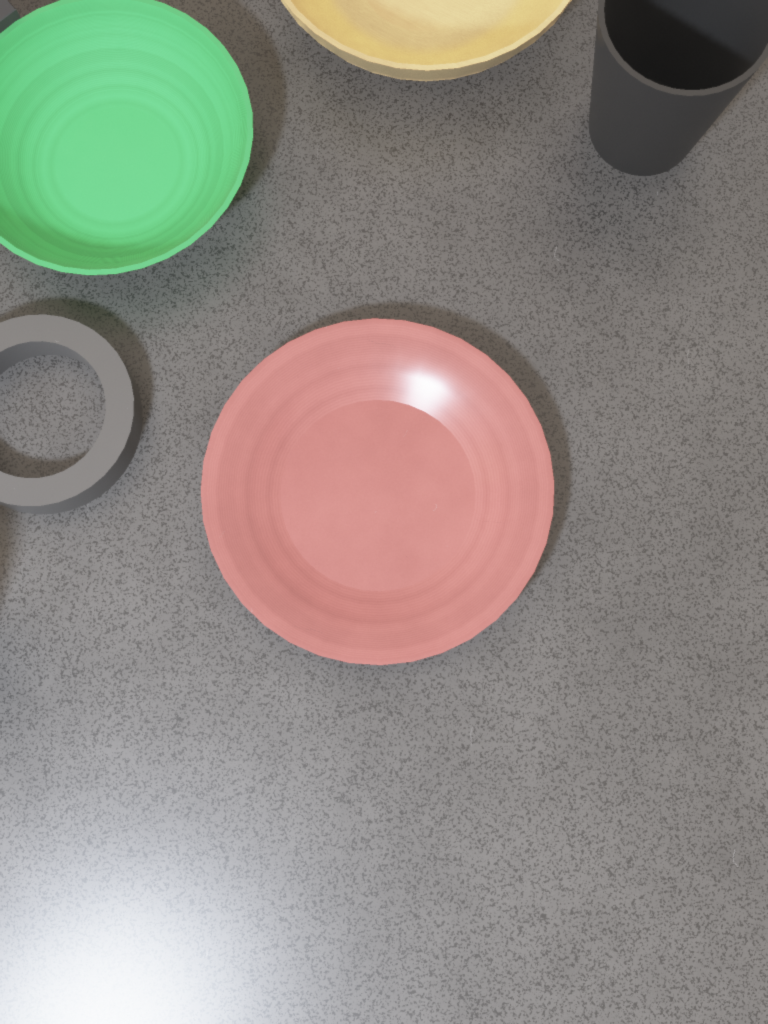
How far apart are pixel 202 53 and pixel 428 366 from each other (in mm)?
218

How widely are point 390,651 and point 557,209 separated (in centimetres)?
27.2

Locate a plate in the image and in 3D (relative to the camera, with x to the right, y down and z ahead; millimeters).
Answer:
[377, 491], at (-4, -11, 677)

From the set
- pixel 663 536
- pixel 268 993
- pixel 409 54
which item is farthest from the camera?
pixel 409 54

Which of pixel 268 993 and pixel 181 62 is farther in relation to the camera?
pixel 181 62

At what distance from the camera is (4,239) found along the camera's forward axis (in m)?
0.664

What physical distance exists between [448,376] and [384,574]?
114 millimetres

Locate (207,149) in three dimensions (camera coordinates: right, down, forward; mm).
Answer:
(-101, -207, 708)

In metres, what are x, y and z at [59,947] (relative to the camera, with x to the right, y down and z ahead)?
(-0.167, 0.224, 0.639)

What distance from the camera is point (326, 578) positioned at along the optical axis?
26.31 inches

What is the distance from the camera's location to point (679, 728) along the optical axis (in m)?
0.657

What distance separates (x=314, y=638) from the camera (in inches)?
25.44

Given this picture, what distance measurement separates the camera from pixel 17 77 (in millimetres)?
702

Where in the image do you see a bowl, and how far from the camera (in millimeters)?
(116,134), 716 millimeters

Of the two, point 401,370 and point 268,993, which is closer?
point 268,993

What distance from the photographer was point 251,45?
0.730 meters

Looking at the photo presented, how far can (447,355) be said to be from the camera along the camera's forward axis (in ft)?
2.216

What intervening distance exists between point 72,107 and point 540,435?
1.088 feet

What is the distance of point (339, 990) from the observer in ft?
2.081
